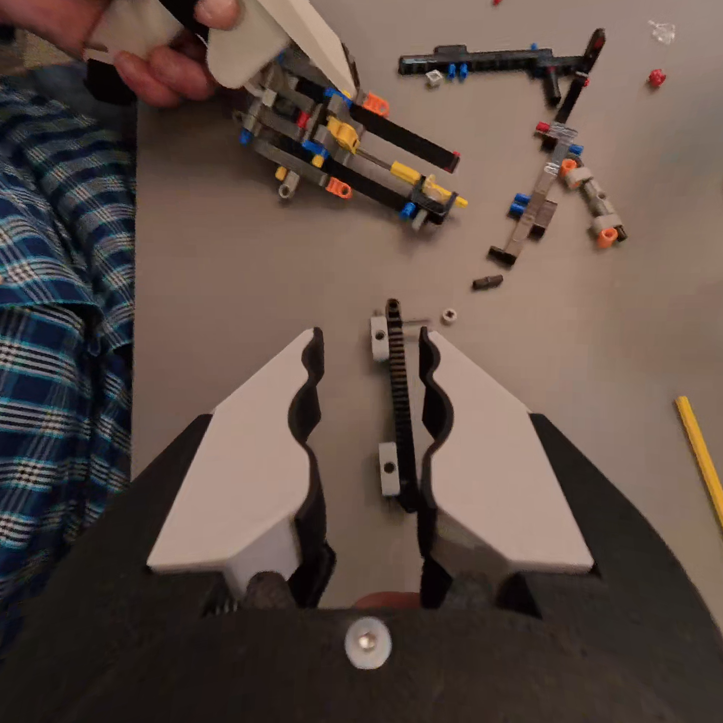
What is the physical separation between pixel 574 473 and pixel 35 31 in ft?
1.125

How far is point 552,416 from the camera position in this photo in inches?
7.56

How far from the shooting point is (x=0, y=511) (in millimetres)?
166

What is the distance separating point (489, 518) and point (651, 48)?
0.357m

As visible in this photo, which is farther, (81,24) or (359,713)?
(81,24)

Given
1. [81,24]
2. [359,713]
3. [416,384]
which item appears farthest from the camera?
[81,24]

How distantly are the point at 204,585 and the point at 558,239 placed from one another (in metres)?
0.238

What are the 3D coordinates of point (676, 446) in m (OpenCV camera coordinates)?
(0.152, 0.041, 0.182)

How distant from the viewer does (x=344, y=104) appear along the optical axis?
217 mm

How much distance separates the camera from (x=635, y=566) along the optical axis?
0.196 feet

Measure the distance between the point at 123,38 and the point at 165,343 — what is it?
0.175 meters

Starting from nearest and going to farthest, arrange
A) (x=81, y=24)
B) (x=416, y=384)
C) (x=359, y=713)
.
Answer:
(x=359, y=713), (x=416, y=384), (x=81, y=24)

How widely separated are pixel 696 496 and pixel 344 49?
0.284m

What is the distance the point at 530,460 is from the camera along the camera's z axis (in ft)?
0.259

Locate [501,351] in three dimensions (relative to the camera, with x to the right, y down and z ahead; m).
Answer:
(0.074, -0.005, 0.205)

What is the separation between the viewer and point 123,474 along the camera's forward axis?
0.706ft

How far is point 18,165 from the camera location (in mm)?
255

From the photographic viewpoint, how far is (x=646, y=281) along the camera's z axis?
212 millimetres

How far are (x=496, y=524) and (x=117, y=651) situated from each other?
0.058 metres

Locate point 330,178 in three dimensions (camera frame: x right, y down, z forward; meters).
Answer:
(-0.017, -0.106, 0.234)

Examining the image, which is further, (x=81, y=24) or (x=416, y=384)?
(x=81, y=24)

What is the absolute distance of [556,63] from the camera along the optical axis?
258 millimetres
